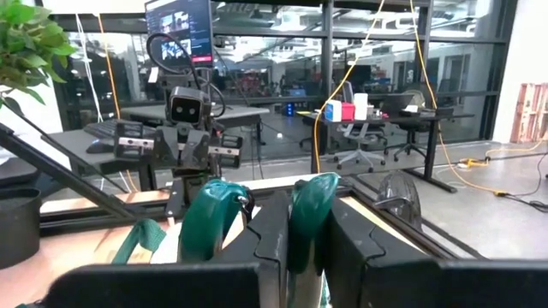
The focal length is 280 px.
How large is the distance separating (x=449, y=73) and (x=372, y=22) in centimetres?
155.2

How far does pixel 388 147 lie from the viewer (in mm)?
3720

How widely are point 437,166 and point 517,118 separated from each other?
2022 mm

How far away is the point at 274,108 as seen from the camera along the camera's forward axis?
362.7 cm

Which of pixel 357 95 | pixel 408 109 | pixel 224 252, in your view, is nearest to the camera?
pixel 224 252

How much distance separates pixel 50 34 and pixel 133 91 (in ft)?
9.850

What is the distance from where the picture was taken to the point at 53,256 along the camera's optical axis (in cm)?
45.6

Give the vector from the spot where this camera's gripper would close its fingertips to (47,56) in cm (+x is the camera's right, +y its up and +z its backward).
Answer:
(-34.9, 15.9, -29.0)

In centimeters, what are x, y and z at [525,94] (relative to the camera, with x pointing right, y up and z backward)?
(380.5, 91.0, -423.2)

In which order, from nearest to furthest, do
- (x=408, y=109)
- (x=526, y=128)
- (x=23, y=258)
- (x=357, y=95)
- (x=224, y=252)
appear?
(x=224, y=252), (x=23, y=258), (x=357, y=95), (x=408, y=109), (x=526, y=128)

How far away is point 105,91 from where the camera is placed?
2.977 m

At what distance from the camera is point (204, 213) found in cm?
9.0

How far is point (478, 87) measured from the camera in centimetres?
439.4

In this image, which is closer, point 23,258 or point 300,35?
point 23,258

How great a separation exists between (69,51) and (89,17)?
3.086 meters

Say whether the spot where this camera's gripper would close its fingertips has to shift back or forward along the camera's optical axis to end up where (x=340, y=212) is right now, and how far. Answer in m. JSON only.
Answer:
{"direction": "back", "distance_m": 0.025}

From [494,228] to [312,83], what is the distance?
249.4 centimetres

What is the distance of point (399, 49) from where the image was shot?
384.0 cm

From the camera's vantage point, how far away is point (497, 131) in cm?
454.2

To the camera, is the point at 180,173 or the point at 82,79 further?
the point at 82,79

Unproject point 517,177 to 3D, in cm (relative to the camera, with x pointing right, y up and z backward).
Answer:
(278.9, -28.5, -320.2)

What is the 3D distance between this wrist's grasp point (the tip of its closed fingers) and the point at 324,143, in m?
3.575

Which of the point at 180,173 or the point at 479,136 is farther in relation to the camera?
the point at 479,136

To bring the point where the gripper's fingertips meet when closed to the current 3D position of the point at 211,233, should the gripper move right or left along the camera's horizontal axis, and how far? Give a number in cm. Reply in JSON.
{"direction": "left", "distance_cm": 3.3}

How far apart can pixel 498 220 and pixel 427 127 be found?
1.552 meters

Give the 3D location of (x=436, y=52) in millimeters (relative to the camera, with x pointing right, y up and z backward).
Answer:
(2333, 1498, -4076)

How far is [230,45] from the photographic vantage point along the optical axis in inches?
133.11
